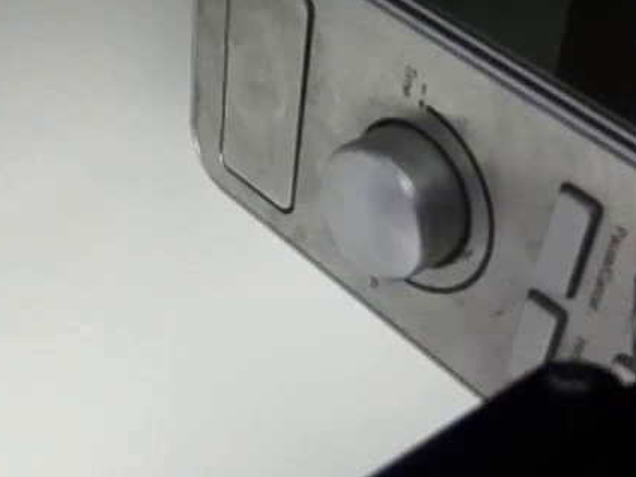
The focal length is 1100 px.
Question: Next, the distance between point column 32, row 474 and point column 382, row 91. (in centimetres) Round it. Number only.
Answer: 18

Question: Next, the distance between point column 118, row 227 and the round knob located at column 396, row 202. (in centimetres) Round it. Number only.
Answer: 12

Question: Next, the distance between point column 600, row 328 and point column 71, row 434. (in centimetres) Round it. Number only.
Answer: 20

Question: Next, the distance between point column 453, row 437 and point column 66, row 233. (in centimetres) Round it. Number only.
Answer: 20

